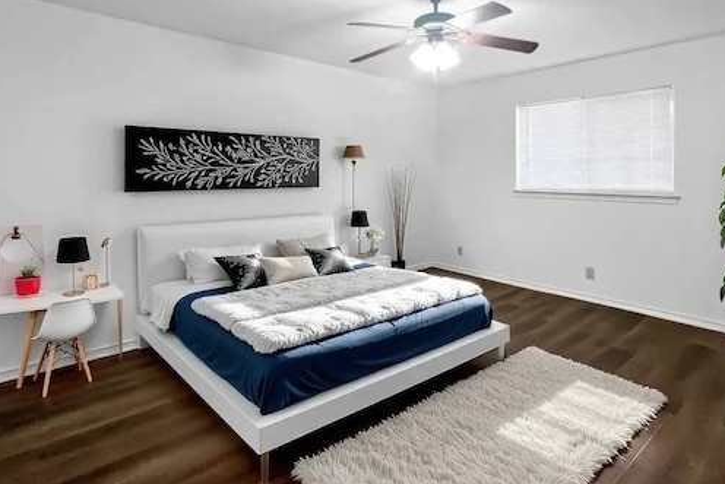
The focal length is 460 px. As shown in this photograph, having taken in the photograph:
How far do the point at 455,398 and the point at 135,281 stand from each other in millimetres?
2754

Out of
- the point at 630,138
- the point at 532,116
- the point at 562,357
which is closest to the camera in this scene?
the point at 562,357

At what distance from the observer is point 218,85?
425 centimetres

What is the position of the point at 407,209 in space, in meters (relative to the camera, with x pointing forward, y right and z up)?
(6.24, 0.61, 0.44)

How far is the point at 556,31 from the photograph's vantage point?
3889 millimetres

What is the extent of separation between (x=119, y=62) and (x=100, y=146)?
0.70 meters

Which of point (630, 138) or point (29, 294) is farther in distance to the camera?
point (630, 138)

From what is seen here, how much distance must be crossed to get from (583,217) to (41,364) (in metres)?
5.23

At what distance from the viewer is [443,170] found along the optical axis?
6.55 metres

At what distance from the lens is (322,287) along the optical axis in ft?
11.4

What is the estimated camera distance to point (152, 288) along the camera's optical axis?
3759 millimetres

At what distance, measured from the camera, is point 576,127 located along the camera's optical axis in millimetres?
5117

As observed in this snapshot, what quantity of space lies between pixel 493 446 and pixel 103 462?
79.1 inches

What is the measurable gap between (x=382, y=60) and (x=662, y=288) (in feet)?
12.2

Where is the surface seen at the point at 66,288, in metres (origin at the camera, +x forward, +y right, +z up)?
(3.54, -2.25, -0.36)

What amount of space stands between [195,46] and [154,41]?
35cm

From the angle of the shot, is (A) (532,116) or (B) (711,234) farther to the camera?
(A) (532,116)

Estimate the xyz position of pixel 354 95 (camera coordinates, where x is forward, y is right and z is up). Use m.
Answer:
(5.43, -0.09, 1.74)

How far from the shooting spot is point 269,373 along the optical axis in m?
2.27

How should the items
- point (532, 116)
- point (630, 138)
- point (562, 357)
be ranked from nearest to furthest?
point (562, 357) → point (630, 138) → point (532, 116)

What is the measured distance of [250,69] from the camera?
4.45 meters

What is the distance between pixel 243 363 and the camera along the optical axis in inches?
96.3

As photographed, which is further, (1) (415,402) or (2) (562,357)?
(2) (562,357)
